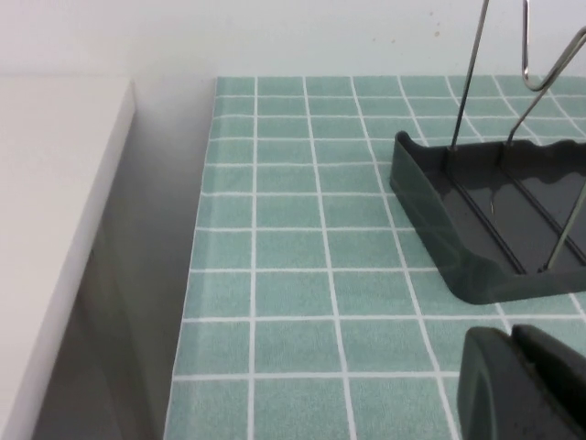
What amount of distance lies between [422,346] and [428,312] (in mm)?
29

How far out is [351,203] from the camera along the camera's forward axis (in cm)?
43.4

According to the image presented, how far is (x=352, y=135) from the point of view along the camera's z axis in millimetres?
519

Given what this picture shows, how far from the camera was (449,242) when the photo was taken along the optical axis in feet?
1.21

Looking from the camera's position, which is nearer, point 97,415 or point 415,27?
point 415,27

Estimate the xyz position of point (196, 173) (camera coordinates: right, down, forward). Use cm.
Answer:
(-11.4, -6.6, 68.0)

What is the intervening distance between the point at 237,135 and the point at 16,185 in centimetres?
19.2

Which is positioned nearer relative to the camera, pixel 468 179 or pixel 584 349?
pixel 584 349

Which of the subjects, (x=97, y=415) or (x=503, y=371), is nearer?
(x=503, y=371)

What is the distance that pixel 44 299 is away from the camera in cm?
35.5

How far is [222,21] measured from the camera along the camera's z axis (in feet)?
1.87

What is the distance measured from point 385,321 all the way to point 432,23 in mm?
377

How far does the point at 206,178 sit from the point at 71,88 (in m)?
0.23

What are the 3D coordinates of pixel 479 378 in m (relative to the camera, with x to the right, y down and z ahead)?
(0.034, 0.027, 0.098)

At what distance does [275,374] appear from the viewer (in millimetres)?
305

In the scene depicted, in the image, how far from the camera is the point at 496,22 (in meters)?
0.60

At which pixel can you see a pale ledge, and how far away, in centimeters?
[55, 212], 42.5 centimeters

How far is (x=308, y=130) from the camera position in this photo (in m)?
0.52
